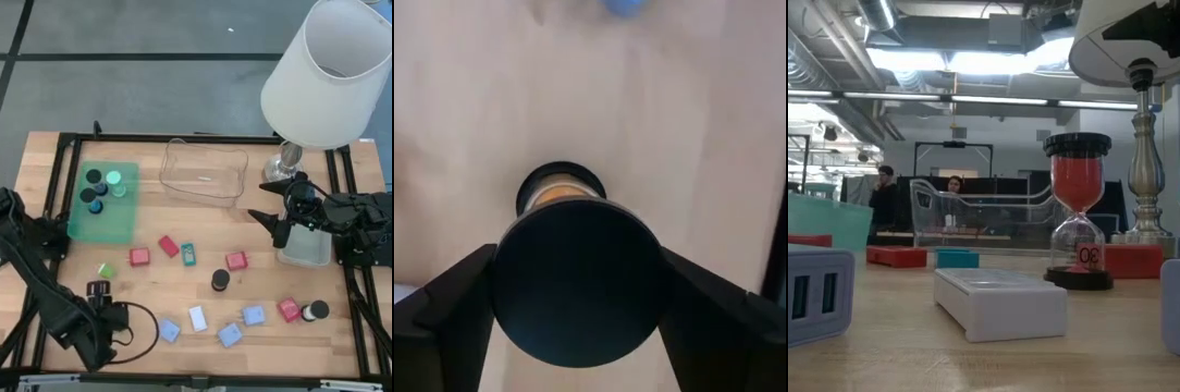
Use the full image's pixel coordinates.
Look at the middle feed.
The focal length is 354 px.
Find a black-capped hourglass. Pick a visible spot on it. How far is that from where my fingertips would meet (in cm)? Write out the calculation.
Where the fingertips would meet: pixel (571, 261), depth ≈ 11.0 cm
Black-capped hourglass: pixel (576, 276), depth ≈ 9.0 cm
Ahead = object depth − fingertip depth = 9.0 − 11.0 = -2.0 cm
Right of the fingertips ≈ 0.0 cm
Down from the fingertips ≈ 0.1 cm
Straight-line distance = √(ahead² + right² + down²) = √((-2.0)² + 0.0² + 0.1²) = 2.0 cm
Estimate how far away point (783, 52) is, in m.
0.185
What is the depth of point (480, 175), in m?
0.202
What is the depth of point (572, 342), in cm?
9.4
